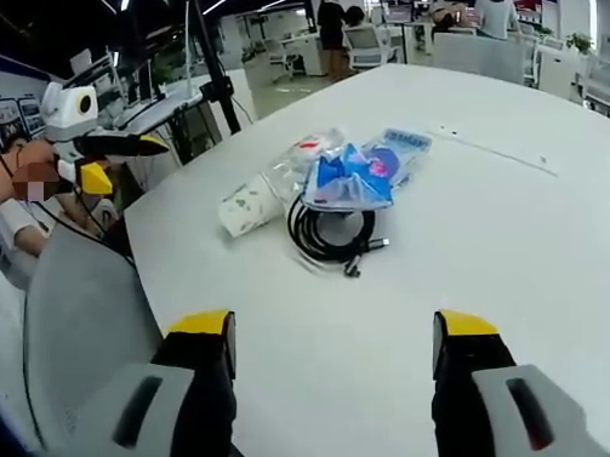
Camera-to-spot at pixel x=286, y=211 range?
38.1 cm.
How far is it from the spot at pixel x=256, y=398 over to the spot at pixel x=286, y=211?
26.1 cm.
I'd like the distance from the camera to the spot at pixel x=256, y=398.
20.4 cm.
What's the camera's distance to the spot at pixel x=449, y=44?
76.7 cm.
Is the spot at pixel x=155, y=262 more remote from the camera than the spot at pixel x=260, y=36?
No.
